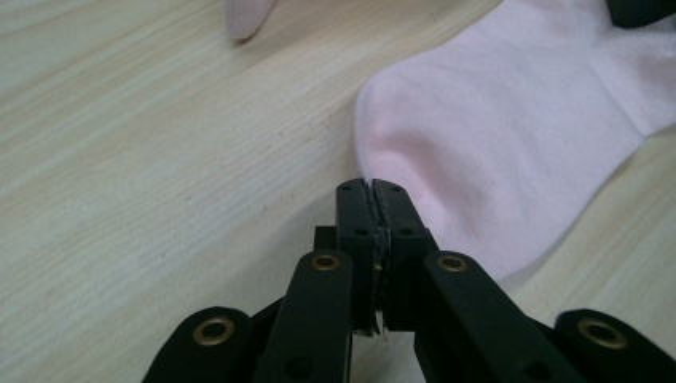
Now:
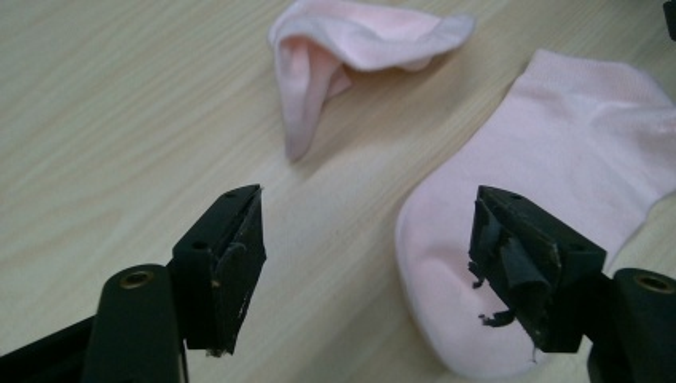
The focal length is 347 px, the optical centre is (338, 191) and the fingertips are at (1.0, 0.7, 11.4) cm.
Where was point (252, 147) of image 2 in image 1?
[185, 22]
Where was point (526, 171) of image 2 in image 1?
[517, 76]
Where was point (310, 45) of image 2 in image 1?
out of view
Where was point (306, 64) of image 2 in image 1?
out of view
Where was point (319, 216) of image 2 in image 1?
[260, 110]
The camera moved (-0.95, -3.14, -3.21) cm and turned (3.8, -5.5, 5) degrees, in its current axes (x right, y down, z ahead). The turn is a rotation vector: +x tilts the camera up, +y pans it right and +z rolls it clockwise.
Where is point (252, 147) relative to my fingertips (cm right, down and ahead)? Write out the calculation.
Match in image 1: (185, 22)
Lens distortion: small
Corrected for the turn = (185, 22) rotated by (-3.8, 5.5, -5) degrees = (215, 67)
Disparity in y = 67 − 147 = -80 px
Pixels from centre = 67 − 191 = -124 px
Depth = (focal length × move down − pixels from centre × move ahead) ÷ disparity = (347 × (-3.14) − (-124) × (-3.21)) ÷ (-80) = (-1089.58 − 398.04) ÷ (-80) = -1487.62 ÷ (-80) = 18.6 cm
Right of the camera = (x − centre x) × depth ÷ focal length = (252 − 338) × 18.6 ÷ 347 = -4.6 cm
Down from the camera = (y − centre y) × depth ÷ focal length = (147 − 191) × 18.6 ÷ 347 = -2.4 cm
Offset = (right, down, depth) − fingertips = (-4.6, -2.4, 18.6) − (1.0, 0.7, 11.4) = (-5.6, -3.1, 7.2) cm
If I closed now, would that point be between the fingertips? no
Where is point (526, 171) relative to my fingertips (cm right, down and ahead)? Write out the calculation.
Match in image 1: (517, 76)
Lens distortion: small
Corrected for the turn = (517, 76) rotated by (-3.8, 5.5, -5) degrees = (547, 79)
Disparity in y = 79 − 171 = -92 px
Pixels from centre = 79 − 191 = -112 px
Depth = (focal length × move down − pixels from centre × move ahead) ÷ disparity = (347 × (-3.14) − (-112) × (-3.21)) ÷ (-92) = (-1089.58 − 359.52) ÷ (-92) = -1449.1 ÷ (-92) = 15.8 cm
Right of the camera = (x − centre x) × depth ÷ focal length = (526 − 338) × 15.8 ÷ 347 = 8.6 cm
Down from the camera = (y − centre y) × depth ÷ focal length = (171 − 191) × 15.8 ÷ 347 = -0.9 cm
Offset = (right, down, depth) − fingertips = (8.6, -0.9, 15.8) − (1.0, 0.7, 11.4) = (7.6, -1.6, 4.4) cm
If I closed now, would that point be between the fingertips? no
